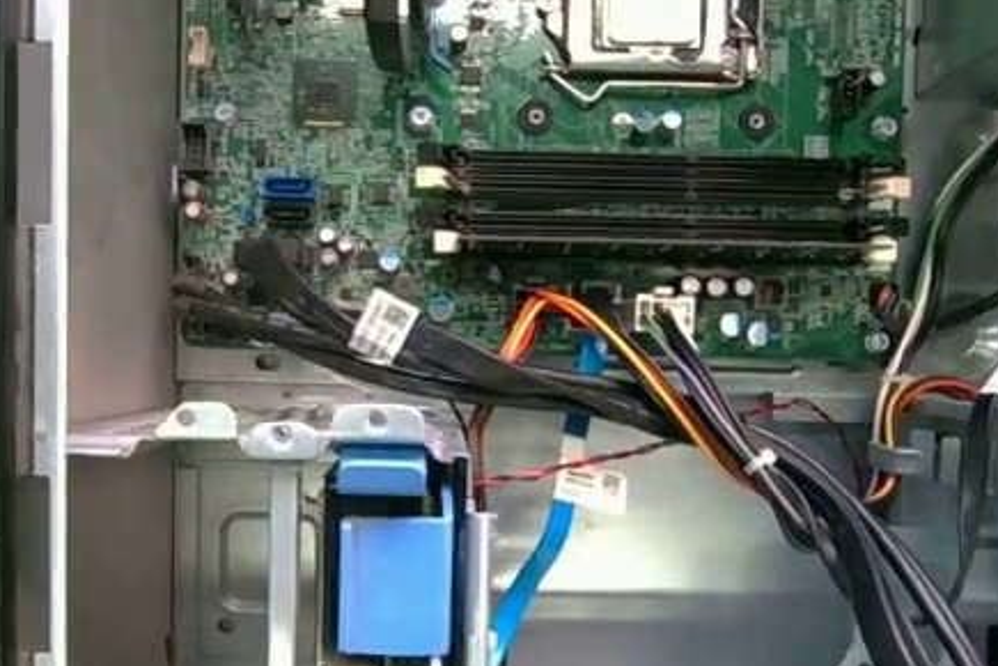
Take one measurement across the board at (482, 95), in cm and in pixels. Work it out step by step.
Physical size ≈ 24.3 cm
Endpoints: (181, 93), (899, 100)
Size in pixels = √((899 - 181)² + (100 - 93)²) = 718 px
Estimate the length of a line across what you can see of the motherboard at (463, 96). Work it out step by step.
Physical size ≈ 24.3 cm
Endpoints: (183, 94), (903, 100)
Size in pixels = √((903 - 183)² + (100 - 94)²) = 720 px
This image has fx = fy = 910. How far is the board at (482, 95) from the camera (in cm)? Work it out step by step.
Distance = focal length · physical size / size in pixels = 910 · 24.3 / 718 = 30.8 cm
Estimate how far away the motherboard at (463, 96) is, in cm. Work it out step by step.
Distance = focal length · physical size / size in pixels = 910 · 24.3 / 720 = 30.7 cm
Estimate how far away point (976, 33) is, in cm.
28.1
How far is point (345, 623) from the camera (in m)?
0.171
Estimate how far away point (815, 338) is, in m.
0.309
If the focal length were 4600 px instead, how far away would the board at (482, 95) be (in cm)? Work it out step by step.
Distance = focal length · physical size / size in pixels = 4600 · 24.3 / 718 = 155.7 cm
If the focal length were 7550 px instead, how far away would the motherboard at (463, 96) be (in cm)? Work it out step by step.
Distance = focal length · physical size / size in pixels = 7550 · 24.3 / 720 = 254.8 cm
